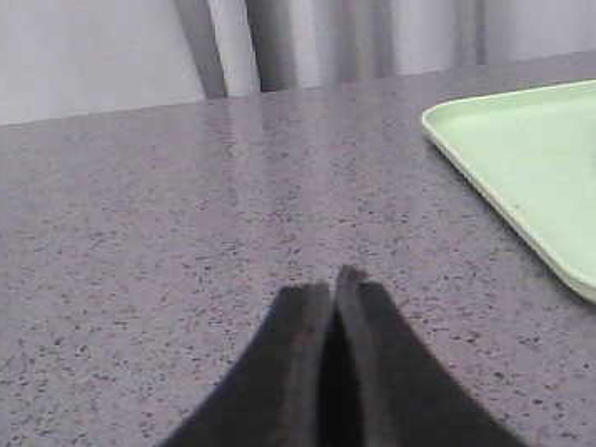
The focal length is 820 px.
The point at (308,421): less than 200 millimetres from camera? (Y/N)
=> Y
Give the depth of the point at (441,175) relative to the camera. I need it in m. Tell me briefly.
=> The z-distance from the camera to the point at (441,175) is 0.446 metres.
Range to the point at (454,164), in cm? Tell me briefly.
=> Measured from the camera, the point at (454,164) is 43.8 centimetres away.
